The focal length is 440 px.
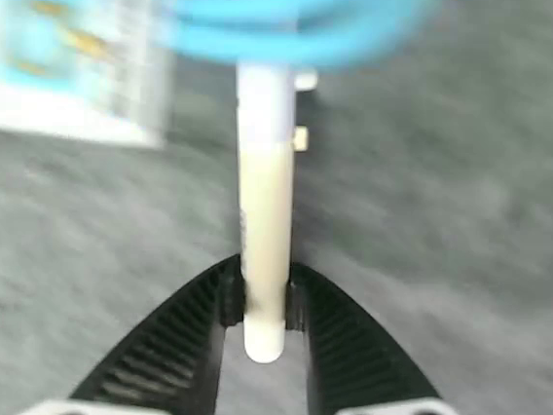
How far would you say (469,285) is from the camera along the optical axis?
0.394 feet

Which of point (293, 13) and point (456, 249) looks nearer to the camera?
point (293, 13)

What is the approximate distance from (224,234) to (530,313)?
8.9 cm

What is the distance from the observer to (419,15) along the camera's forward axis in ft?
0.295

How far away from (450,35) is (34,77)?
90 mm

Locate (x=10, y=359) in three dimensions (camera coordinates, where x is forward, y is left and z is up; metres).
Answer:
(0.149, 0.087, -0.050)

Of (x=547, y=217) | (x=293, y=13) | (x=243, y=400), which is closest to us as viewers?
(x=293, y=13)

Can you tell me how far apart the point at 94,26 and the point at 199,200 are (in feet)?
0.149

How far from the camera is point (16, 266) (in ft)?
0.424

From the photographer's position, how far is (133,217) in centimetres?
11.9

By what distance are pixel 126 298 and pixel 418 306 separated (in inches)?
3.36

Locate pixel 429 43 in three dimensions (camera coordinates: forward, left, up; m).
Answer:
(0.092, -0.033, 0.035)

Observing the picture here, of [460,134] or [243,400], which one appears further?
[243,400]

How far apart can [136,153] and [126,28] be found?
2.9 centimetres

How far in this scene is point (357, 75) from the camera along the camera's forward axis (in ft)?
0.317

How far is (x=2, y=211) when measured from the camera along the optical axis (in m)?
0.121

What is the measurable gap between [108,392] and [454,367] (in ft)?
0.335

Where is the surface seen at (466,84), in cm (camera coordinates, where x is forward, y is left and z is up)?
(9.6, -4.2, 2.7)

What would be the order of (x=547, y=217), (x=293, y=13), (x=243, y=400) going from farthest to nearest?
(x=243, y=400), (x=547, y=217), (x=293, y=13)

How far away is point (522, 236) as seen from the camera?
11.1 cm

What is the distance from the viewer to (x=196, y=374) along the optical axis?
86 mm

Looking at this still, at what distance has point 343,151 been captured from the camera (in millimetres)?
105
